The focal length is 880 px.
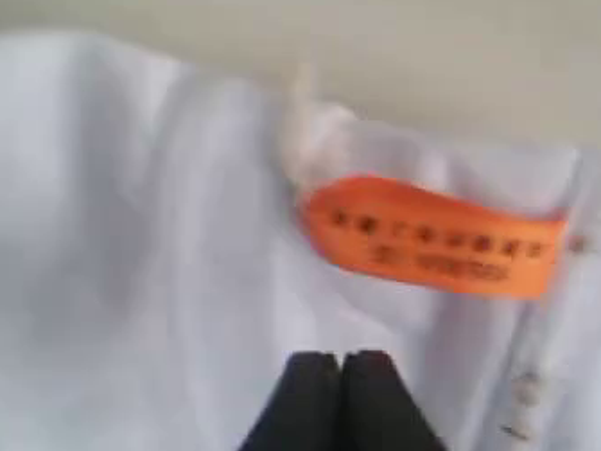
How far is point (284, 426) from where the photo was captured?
9.5cm

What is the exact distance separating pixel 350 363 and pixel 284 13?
0.114 metres

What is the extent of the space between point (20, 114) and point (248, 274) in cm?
6.1

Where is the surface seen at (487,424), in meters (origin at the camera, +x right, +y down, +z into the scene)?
(0.041, 0.043, 0.196)

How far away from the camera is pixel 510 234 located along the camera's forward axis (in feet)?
0.589

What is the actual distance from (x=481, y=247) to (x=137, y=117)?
0.082 metres

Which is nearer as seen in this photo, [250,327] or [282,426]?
[282,426]

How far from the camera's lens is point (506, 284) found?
7.21 inches

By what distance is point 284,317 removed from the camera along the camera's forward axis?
0.201 meters

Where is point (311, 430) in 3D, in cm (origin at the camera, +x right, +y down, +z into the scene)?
(0.1, 2.1, 9.4)

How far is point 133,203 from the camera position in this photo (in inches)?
7.89

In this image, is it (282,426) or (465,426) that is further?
(465,426)

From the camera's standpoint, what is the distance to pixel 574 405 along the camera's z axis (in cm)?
19.5

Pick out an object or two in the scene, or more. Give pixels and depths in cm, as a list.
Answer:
- orange neck tag [433,236]: 17.9 cm

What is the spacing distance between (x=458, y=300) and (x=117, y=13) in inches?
4.01

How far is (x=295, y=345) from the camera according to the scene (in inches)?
7.91

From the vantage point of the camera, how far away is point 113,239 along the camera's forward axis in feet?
0.655
